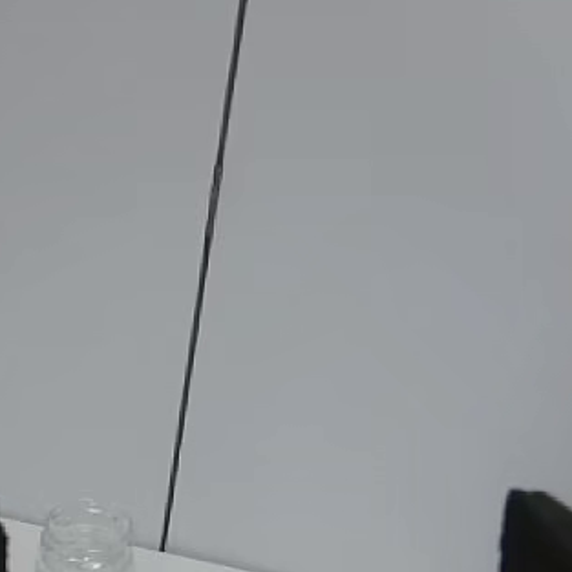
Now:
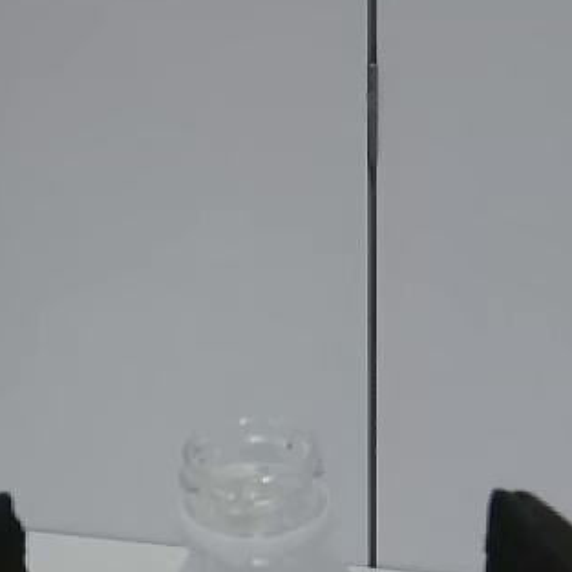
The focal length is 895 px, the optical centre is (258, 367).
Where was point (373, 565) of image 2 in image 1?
[164, 546]
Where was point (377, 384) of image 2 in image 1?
[186, 407]
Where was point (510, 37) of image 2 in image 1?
[325, 172]
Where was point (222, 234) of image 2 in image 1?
[77, 269]
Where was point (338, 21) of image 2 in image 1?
[198, 128]
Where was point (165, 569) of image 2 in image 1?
out of view
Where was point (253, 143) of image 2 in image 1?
[114, 204]
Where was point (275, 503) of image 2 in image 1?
[98, 553]
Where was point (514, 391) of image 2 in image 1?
[290, 429]
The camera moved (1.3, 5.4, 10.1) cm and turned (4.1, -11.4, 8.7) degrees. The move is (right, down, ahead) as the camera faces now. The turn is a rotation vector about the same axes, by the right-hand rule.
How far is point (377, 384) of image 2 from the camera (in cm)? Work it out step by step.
Same point in image 1: (186, 407)
Lens distortion: small
Without the rotation = (186, 407) rotated by (-4.1, 11.4, -8.7) degrees = (376, 469)
Shift in y = 469 - 384 = 85 px
Pixels from centre = 469 - 367 = 102 px
Depth = (focal length * move down - pixels from centre * move ahead) / shift = (895 * 5.4 - 102 * 10.1) / 85 = (4833 - 1030.2) / 85 = 3802.8 / 85 = 44.7 cm
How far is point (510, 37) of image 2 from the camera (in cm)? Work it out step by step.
Same point in image 1: (325, 172)
Lens distortion: small
Without the rotation = (325, 172) rotated by (-4.1, 11.4, -8.7) degrees = (480, 211)
Shift in y = 211 - 37 = 174 px
Pixels from centre = 211 - 367 = -156 px
Depth = (focal length * move down - pixels from centre * move ahead) / shift = (895 * 5.4 - (-156) * 10.1) / 174 = (4833 - (-1575.6)) / 174 = 6408.6 / 174 = 36.8 cm
